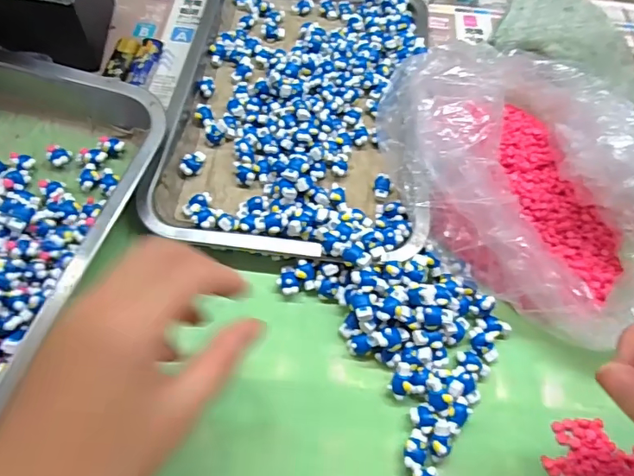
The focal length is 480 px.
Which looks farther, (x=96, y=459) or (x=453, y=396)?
(x=453, y=396)

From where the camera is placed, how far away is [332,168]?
0.374m

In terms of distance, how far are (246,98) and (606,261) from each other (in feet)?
1.007

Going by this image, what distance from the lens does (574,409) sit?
0.308 metres

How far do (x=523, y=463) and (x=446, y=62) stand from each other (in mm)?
290

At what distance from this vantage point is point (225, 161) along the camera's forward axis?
38.5cm

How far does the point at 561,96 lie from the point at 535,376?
21.7cm

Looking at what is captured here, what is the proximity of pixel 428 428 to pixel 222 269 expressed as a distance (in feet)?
0.518

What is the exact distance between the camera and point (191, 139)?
1.281 ft

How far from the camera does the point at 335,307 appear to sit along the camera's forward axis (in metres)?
0.336

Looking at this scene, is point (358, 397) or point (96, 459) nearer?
point (96, 459)

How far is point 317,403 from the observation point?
302 mm

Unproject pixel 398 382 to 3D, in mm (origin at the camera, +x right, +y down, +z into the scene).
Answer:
(50, 88, 299)

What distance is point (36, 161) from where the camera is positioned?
36.8 cm

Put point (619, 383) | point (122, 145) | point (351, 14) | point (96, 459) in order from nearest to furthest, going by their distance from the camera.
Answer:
1. point (96, 459)
2. point (619, 383)
3. point (122, 145)
4. point (351, 14)

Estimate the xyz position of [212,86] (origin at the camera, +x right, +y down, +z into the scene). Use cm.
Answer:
(-9.0, -13.0, 40.6)

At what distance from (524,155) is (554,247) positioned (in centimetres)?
7.5

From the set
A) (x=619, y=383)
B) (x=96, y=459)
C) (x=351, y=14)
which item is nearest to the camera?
(x=96, y=459)

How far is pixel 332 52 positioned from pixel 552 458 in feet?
1.160

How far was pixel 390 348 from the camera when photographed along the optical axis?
0.999 ft

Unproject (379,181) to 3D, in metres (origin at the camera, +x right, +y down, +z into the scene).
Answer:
(0.049, -0.044, 0.370)

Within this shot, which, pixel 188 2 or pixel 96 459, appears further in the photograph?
pixel 188 2

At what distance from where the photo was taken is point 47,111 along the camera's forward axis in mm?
390
